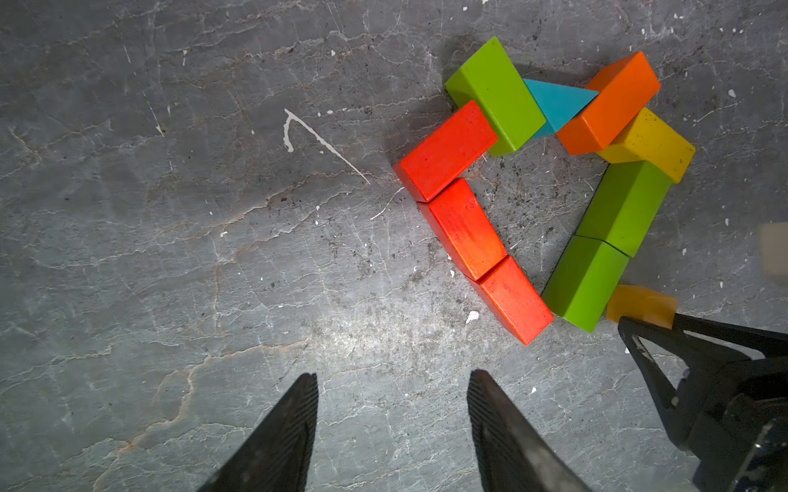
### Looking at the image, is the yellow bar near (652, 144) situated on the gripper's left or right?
Right, judging by the image.

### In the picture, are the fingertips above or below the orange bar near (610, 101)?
The fingertips appear below the orange bar near (610, 101) in the picture.

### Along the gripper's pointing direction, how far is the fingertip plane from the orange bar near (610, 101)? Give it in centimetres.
13.9 cm more.

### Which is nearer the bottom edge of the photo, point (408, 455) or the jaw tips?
Point (408, 455) is nearer the bottom of the photo than the jaw tips.

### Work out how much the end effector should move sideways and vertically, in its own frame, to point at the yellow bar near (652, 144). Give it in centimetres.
It's 18.3 cm right and 5.5 cm up in the gripper's frame.

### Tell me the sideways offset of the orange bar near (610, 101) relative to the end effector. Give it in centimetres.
For the orange bar near (610, 101): 14.4 cm right.

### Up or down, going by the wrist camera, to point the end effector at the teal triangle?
Should be up.

